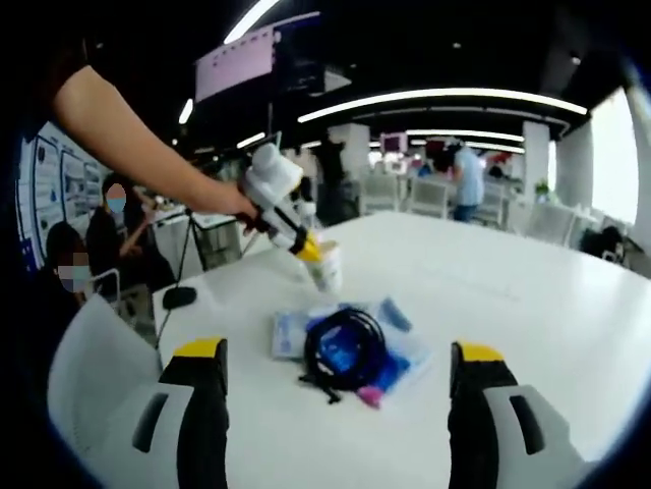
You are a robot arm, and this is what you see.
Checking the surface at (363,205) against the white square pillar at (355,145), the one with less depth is the surface at (363,205).
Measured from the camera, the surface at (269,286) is 0.49 m away.
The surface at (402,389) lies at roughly 0.22 m from the camera.
